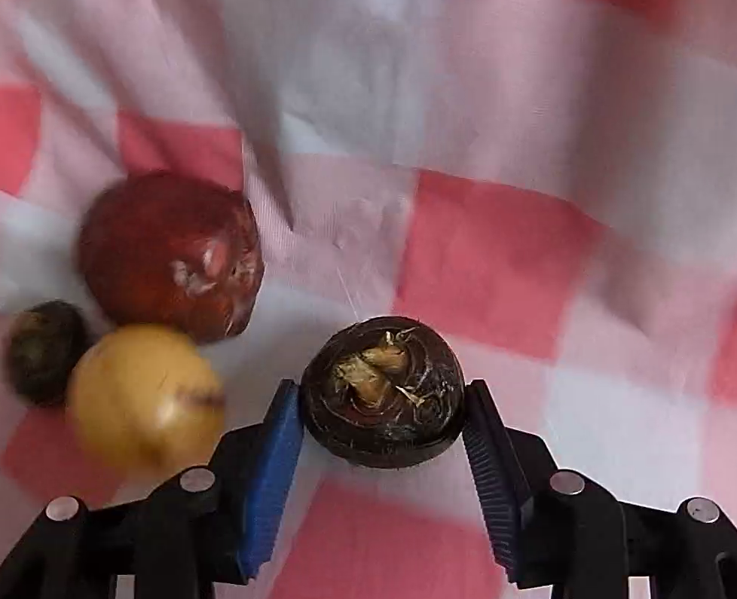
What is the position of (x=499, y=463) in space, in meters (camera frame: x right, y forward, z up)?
(0.025, 0.083, -0.032)

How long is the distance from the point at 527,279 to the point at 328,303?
6.5 centimetres

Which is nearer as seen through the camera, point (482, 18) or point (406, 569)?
point (482, 18)

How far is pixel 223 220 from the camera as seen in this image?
4.81 inches

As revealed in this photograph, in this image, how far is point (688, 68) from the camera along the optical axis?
0.065 m

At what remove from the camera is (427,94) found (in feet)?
0.325

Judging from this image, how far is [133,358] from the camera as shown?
0.100 meters

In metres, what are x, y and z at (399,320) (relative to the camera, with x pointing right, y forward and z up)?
(0.008, 0.120, -0.005)

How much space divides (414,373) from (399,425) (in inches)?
0.51

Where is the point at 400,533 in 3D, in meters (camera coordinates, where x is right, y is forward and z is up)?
(0.008, 0.112, -0.062)

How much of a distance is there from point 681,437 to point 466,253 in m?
0.093

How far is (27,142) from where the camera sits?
157 mm

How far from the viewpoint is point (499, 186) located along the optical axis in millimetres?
117

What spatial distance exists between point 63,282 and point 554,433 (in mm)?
192

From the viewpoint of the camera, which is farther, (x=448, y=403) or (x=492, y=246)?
(x=492, y=246)

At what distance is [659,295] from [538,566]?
90 mm

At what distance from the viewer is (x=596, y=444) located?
0.122 metres

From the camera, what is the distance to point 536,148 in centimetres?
10.2

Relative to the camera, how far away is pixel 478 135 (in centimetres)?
10.5

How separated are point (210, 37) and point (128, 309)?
77 mm

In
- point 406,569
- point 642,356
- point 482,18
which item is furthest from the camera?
point 642,356

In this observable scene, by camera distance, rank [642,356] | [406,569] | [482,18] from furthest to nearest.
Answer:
1. [642,356]
2. [406,569]
3. [482,18]

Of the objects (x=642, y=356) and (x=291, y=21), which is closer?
(x=291, y=21)
